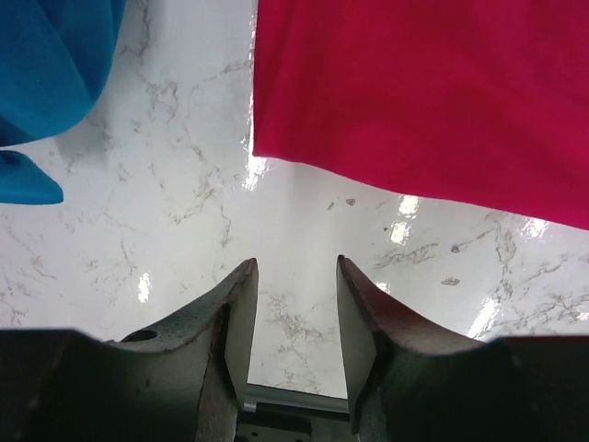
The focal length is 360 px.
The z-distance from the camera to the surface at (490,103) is 6.6 inches.
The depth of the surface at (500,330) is 9.6 inches.
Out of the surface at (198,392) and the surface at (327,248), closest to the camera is the surface at (198,392).
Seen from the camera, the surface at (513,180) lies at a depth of 7.0 inches.
